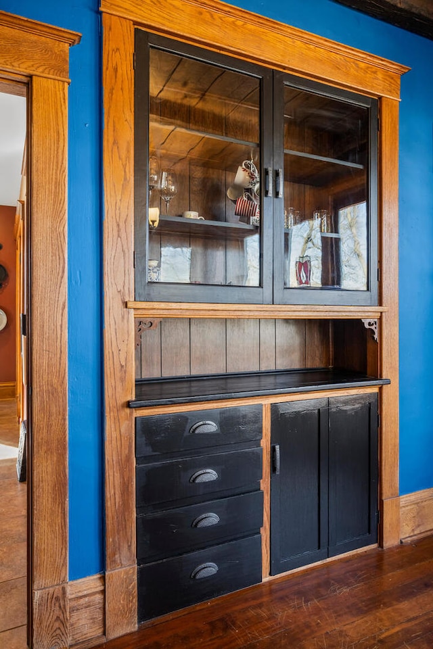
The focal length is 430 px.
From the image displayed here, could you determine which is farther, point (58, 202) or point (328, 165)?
point (328, 165)

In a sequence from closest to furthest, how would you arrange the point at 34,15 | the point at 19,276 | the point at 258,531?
the point at 34,15 → the point at 258,531 → the point at 19,276

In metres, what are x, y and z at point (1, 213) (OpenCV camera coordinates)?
(-3.15, -1.62, 6.27)

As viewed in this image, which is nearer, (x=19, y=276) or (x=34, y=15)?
(x=34, y=15)

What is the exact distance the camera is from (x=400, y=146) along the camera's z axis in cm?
228

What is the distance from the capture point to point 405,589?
184 centimetres

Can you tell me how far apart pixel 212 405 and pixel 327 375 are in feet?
2.60

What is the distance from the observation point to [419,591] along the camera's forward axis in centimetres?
182

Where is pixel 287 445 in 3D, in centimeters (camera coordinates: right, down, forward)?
(32, 54, 193)

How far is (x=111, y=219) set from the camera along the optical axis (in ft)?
5.23

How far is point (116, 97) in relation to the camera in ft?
5.23

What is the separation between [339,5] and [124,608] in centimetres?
281

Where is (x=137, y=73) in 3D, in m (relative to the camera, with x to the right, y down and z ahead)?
(-0.30, -0.96, 1.63)

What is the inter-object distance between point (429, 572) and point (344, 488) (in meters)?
0.51

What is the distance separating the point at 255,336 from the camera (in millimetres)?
2301

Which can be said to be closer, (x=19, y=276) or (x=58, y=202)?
(x=58, y=202)

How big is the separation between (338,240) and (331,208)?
159 mm

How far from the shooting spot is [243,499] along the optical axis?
1816mm

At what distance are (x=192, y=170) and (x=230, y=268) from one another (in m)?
0.47

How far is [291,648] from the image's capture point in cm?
150

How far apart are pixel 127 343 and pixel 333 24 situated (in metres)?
1.81

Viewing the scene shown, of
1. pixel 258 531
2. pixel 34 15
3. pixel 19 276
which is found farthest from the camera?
pixel 19 276

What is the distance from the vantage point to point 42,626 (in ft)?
4.90
